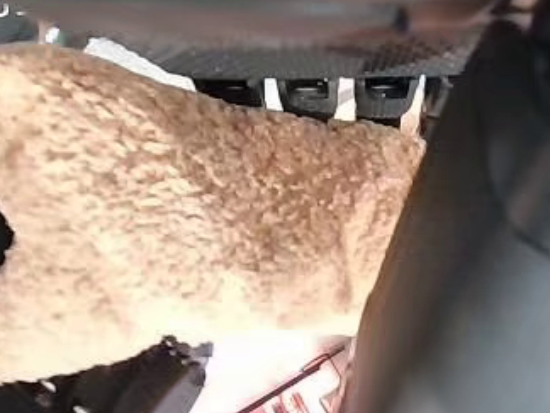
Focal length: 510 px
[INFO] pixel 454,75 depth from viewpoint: 0.087 m
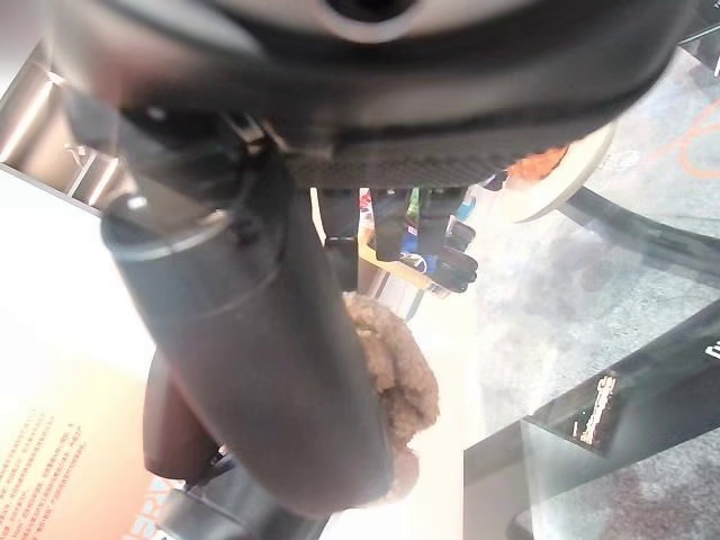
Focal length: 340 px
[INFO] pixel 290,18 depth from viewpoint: 0.040 m
